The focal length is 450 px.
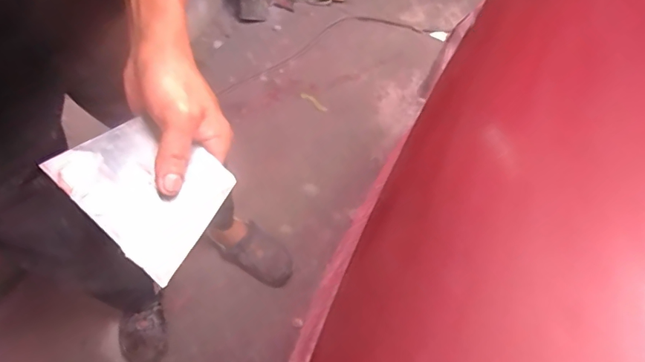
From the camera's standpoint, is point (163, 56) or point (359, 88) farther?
point (359, 88)

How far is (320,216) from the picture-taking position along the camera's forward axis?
1296 mm

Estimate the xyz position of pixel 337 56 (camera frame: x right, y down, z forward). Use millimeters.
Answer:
(52, -427, 1557)

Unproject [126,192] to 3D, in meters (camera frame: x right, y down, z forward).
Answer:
(-0.155, 0.009, 0.358)

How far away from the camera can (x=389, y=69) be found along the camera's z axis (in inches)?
59.80

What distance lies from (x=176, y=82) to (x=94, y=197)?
0.110m

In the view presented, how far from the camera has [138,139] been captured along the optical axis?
0.369 meters

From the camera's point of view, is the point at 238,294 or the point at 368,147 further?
the point at 368,147

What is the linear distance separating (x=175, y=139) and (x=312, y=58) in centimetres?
126.0

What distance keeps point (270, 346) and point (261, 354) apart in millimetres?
27

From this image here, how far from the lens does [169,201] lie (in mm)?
358

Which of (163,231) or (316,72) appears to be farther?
(316,72)

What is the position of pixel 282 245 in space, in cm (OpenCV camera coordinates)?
(-10.8, 17.2, 120.1)

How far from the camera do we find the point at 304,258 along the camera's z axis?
4.060 ft

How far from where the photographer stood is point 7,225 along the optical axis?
0.612 metres

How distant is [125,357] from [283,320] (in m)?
0.382

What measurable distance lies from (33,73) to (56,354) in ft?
2.697

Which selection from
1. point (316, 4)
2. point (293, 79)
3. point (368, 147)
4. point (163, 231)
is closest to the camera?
point (163, 231)

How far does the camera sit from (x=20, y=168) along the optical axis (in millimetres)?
574

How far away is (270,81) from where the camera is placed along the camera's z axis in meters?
1.524

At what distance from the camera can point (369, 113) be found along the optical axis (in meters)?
1.431

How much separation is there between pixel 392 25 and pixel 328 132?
0.511 m

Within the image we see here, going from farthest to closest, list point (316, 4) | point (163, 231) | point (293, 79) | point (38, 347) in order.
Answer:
1. point (316, 4)
2. point (293, 79)
3. point (38, 347)
4. point (163, 231)
